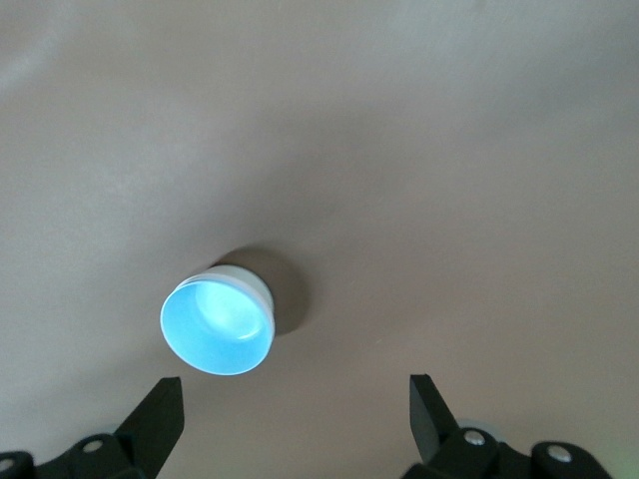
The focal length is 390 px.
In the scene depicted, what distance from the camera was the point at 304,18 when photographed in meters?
0.34

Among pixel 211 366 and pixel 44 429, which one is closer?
pixel 211 366

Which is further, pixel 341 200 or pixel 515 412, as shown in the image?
pixel 515 412

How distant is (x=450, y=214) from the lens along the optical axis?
0.39 m

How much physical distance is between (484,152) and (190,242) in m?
0.32

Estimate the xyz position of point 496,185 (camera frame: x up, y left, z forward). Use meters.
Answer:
(0.054, -0.169, 0.373)

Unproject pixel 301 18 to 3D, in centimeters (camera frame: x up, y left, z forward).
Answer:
(19.5, 1.8, 33.6)

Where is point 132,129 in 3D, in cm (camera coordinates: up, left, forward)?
(11.4, 19.3, 39.1)

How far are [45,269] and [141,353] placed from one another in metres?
0.15

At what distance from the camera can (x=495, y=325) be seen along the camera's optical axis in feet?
1.43

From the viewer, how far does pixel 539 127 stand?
34.7cm

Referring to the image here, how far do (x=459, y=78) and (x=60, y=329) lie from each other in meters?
0.55

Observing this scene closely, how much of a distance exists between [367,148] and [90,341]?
1.411 ft

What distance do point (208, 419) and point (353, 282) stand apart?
0.978 feet

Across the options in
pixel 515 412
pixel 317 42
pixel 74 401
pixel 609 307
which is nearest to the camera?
pixel 317 42

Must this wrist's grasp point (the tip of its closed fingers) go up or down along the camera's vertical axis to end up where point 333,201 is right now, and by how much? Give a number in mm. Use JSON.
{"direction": "up", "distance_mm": 101}

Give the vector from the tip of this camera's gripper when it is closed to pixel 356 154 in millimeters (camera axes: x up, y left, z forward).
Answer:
(145, -45, 213)

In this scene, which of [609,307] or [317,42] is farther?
[609,307]

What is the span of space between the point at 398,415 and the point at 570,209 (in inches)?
12.77

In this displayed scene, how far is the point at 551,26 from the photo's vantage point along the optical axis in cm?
31.6

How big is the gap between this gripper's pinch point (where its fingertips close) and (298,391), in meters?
0.37

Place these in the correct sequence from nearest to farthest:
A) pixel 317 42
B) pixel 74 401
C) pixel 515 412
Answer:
pixel 317 42
pixel 515 412
pixel 74 401

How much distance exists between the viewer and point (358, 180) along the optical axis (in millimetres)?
387

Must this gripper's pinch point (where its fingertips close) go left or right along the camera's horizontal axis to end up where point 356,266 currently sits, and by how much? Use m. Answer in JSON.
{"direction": "right", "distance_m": 0.049}

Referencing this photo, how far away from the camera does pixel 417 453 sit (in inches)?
20.25

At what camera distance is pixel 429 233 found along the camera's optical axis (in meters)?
0.40

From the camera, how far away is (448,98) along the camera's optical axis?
1.139 ft
